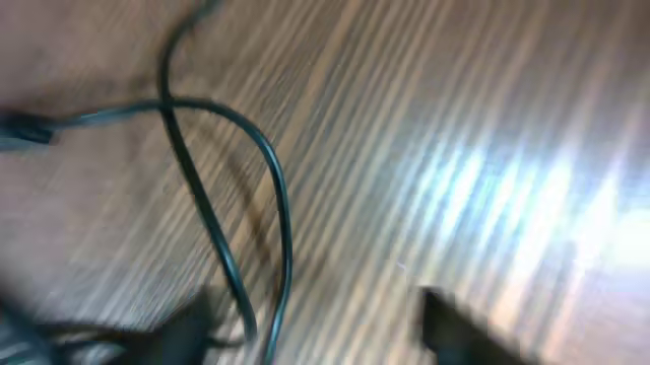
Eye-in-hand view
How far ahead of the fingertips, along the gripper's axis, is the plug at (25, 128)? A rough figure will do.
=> 3 centimetres
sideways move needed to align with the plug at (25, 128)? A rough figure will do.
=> 10 centimetres to the left
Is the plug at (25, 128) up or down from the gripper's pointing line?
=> up
